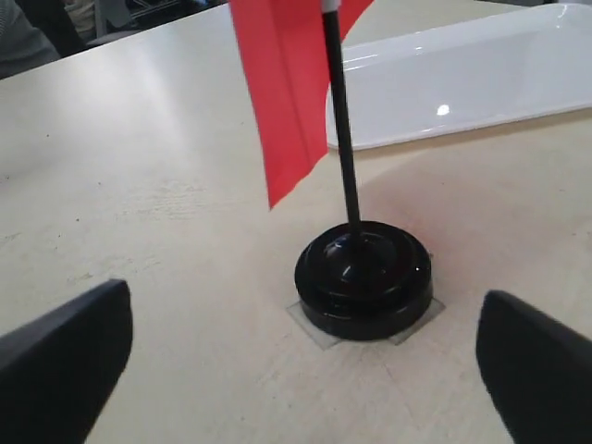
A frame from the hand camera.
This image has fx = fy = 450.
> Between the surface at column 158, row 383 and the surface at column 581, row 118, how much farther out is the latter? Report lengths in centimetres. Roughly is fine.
About 10 cm
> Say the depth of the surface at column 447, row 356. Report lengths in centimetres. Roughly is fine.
About 19 cm
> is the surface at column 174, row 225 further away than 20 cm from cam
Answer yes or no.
Yes
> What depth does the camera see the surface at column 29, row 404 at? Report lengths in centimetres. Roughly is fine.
About 6 cm
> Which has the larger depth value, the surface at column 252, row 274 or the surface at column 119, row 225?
The surface at column 119, row 225
